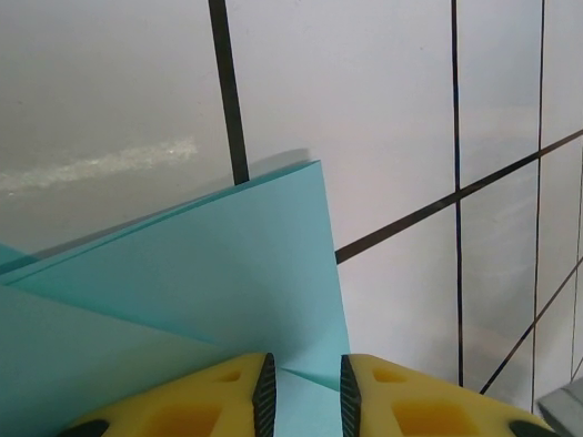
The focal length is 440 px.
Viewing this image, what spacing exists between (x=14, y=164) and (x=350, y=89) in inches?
3.09

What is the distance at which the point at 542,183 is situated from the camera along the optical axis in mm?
240

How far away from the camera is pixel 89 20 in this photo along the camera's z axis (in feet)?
0.219

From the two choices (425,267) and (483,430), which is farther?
(425,267)

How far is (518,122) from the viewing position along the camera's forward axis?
0.203m

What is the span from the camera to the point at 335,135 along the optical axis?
0.110 m

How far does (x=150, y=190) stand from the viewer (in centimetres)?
7.7

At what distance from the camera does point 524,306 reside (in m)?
0.239

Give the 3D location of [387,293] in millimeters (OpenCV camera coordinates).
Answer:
(30, 23, 136)

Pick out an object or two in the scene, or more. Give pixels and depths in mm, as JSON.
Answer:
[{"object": "paper", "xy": [203, 277], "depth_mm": 83}]

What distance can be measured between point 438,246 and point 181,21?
11.7 centimetres

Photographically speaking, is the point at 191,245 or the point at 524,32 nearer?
the point at 191,245

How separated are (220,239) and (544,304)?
0.837 feet

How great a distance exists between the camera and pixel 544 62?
222mm

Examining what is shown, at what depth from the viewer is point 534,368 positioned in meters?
0.266

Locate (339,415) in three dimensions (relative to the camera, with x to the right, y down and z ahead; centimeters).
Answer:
(1.3, 5.4, 12.1)

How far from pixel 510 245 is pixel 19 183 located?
210 mm

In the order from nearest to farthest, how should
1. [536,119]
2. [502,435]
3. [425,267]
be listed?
1. [502,435]
2. [425,267]
3. [536,119]
